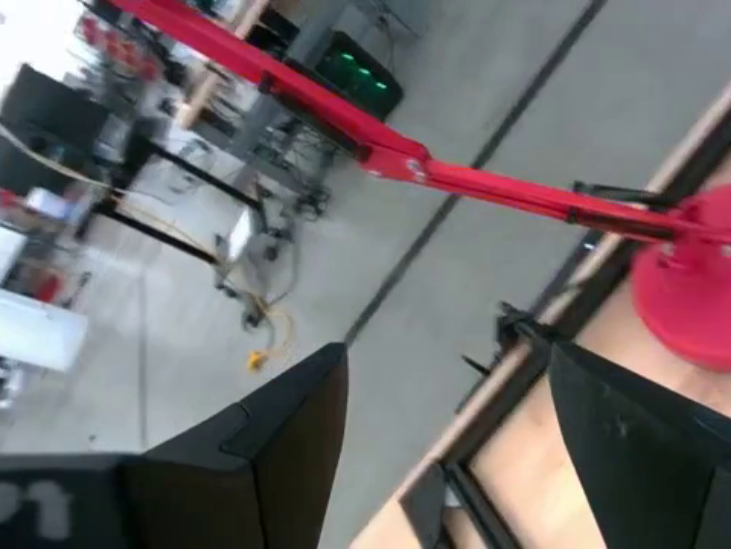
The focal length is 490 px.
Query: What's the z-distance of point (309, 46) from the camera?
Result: About 277.3 cm.
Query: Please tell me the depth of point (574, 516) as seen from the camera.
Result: 37.8 cm, roughly.
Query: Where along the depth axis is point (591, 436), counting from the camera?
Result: 8.4 cm.
